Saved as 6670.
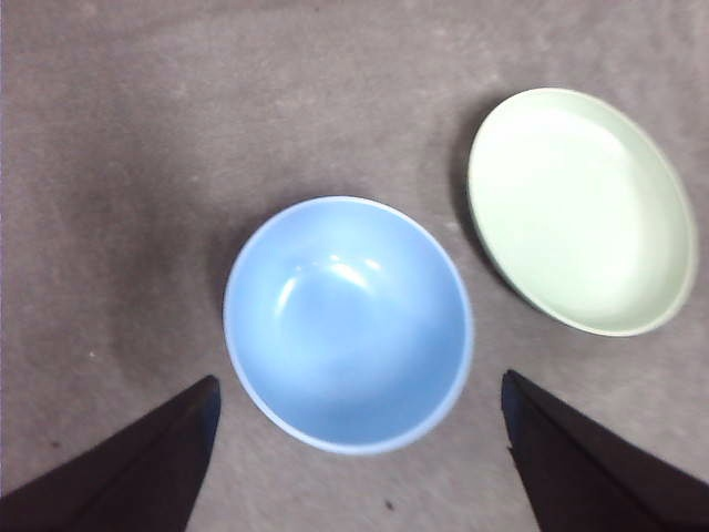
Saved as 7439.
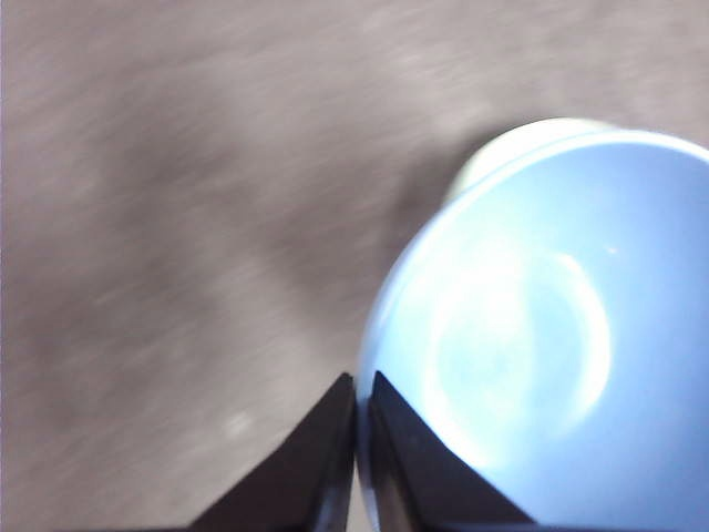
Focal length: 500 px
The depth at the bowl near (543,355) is 16.8 centimeters.
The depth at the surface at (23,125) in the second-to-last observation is 29.7 centimeters.
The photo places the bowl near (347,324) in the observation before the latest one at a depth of 31.5 centimeters.
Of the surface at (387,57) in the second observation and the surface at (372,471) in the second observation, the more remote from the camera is the surface at (387,57) in the second observation.
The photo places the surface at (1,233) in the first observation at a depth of 27.7 centimeters.
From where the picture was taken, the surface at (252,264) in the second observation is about 28.9 centimeters away.
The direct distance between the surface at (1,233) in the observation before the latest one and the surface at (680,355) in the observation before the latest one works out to 47.4 centimeters.
